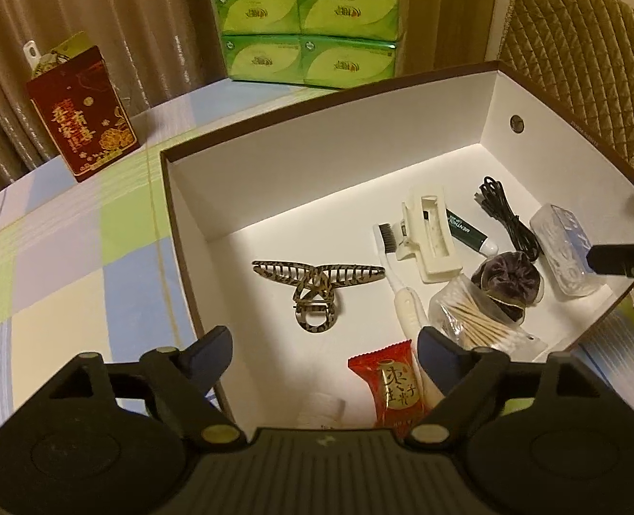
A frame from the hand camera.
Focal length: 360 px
**Guess how far the spot at <349, 52> is from the lens. Tell me briefly.**
It's 41.2 cm away.

**Quick sanity check: the checked tabletop @ <69, 266> more than 15 cm out from the camera? (Y/N)**
Y

**Now find how far the checked tabletop @ <69, 266> is from the toothbrush @ <408, 310>. Tell me briefly.**
They're about 35.2 cm apart.

**Distance of the toothbrush @ <408, 310> from the lens? Tell me briefly.**
The depth is 26.9 cm.

**Can you measure the green tube @ <469, 230> to the red sachet @ <397, 383>? Tell me briefly.**
16.1 cm

**Verify: the green tube @ <469, 230> has smaller depth from the camera than the dark scrunchie @ <510, 278>. (Y/N)**
N

